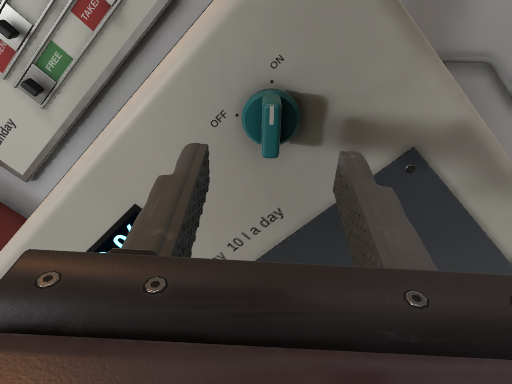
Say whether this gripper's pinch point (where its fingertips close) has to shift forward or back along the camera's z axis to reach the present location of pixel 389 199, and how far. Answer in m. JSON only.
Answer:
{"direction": "back", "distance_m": 0.039}

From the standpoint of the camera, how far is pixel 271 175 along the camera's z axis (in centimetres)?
24.0

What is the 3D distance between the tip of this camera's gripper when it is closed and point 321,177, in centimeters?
8.4

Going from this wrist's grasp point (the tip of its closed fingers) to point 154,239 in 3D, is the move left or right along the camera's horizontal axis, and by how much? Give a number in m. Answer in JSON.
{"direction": "left", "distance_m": 0.035}

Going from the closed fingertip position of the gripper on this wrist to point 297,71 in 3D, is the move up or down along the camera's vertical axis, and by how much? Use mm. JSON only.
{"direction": "up", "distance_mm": 56}

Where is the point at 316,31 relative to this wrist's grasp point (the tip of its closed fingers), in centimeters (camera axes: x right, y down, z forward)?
(2.4, -7.3, 3.0)

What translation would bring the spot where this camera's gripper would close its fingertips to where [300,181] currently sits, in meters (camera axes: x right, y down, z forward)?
(0.022, 0.004, 0.078)

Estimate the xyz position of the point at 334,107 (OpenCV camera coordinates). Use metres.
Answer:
(0.046, -0.049, 0.215)

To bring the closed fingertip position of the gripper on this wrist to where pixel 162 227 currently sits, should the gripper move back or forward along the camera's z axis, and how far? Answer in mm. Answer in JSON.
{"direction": "back", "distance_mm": 58}

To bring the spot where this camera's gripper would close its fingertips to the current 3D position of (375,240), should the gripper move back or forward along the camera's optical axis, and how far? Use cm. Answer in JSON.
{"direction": "back", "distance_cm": 5.7}

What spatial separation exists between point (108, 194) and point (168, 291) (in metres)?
0.20

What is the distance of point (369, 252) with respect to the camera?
11.0cm

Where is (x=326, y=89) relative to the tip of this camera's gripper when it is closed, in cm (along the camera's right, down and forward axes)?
(3.3, -4.7, 4.6)

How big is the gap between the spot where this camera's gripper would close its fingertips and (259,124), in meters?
0.06

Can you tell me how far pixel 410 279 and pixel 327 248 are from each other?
0.638 ft

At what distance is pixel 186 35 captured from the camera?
203 mm

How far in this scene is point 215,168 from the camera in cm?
23.8

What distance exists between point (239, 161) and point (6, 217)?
0.59 metres

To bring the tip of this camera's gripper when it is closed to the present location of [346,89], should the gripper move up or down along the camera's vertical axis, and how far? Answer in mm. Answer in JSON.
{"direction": "up", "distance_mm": 47}

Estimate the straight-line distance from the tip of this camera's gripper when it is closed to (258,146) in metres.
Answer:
0.07
